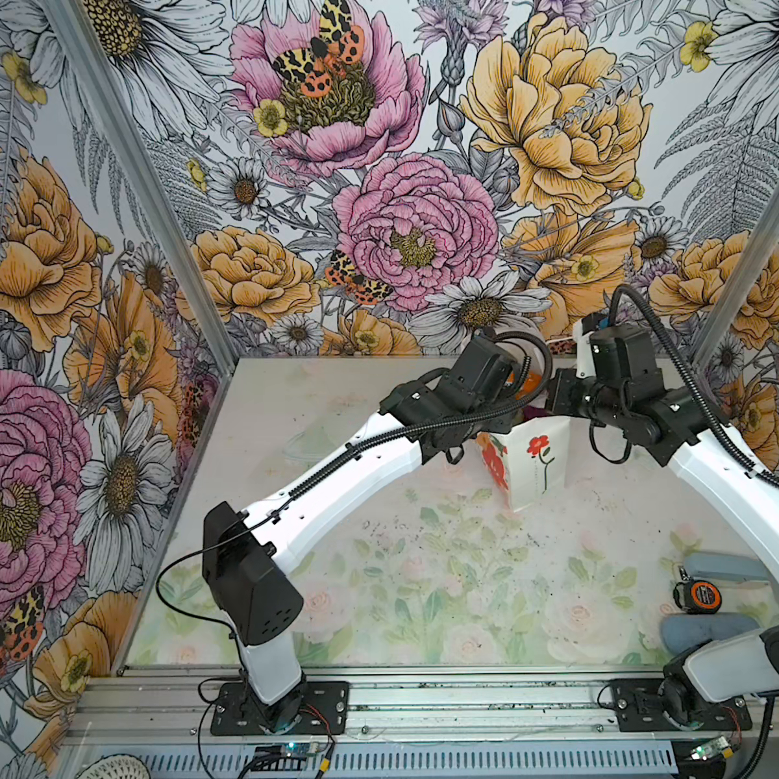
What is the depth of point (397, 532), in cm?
93.8
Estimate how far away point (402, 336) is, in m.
1.22
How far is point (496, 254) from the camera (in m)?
1.05
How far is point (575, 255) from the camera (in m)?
1.05
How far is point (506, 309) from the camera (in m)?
1.16
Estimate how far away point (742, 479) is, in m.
0.48
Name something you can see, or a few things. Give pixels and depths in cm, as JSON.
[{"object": "black orange tape measure", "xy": [698, 596], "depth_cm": 83.4}]
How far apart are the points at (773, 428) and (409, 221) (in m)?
0.85
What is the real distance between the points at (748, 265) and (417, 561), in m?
0.92
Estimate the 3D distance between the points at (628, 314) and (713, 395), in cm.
30.5
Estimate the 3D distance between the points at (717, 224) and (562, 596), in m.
0.80
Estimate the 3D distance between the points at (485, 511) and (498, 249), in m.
0.55
